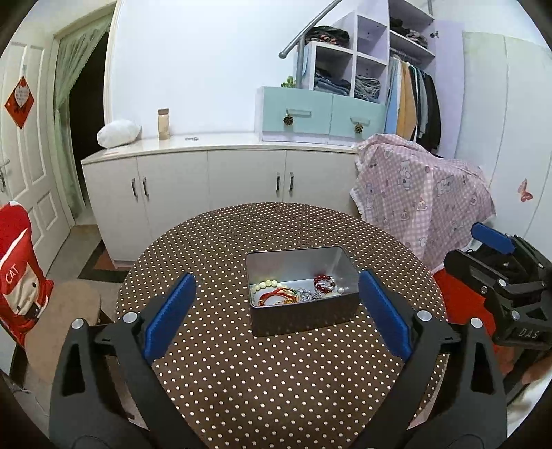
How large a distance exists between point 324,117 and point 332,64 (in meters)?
0.486

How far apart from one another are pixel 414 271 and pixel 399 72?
120.5 cm

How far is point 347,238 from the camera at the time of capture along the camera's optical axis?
0.442 m

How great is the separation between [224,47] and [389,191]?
131.7 centimetres

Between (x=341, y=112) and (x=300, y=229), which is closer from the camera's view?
(x=300, y=229)

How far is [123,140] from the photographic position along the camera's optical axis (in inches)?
40.52

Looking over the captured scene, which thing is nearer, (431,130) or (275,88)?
(275,88)

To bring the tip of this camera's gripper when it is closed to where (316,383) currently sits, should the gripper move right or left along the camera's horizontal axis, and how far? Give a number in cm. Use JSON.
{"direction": "right", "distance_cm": 4.4}

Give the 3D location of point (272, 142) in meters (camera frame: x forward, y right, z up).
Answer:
(1.041, -0.024, 0.359)

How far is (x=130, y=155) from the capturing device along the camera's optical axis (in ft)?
2.776

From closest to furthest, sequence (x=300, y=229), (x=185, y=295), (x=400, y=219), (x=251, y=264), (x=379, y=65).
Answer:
(x=185, y=295)
(x=251, y=264)
(x=300, y=229)
(x=400, y=219)
(x=379, y=65)

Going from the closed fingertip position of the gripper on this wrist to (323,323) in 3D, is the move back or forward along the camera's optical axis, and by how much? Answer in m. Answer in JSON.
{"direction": "forward", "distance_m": 0.112}

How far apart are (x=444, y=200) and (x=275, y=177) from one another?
0.832 m

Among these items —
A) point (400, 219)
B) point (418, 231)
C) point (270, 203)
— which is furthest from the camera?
point (400, 219)

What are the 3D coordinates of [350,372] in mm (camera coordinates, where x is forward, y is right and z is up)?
(189, 86, -189)

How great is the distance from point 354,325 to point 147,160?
105.6cm

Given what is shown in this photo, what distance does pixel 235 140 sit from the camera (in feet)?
3.458

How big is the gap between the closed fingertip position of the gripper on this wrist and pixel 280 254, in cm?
16.2

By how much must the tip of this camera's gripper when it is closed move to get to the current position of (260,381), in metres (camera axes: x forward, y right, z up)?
(0.049, -0.018, -0.150)

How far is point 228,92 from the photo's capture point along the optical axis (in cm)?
120.1

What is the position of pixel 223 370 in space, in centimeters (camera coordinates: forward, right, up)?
(18.8, -6.1, -17.8)

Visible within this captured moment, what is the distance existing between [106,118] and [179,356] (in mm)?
1665

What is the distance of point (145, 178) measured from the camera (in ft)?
3.008

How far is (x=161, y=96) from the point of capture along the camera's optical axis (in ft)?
3.661

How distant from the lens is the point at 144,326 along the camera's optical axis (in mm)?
62

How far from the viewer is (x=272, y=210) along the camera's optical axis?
53.1 centimetres

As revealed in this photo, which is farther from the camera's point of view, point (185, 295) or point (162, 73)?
point (162, 73)
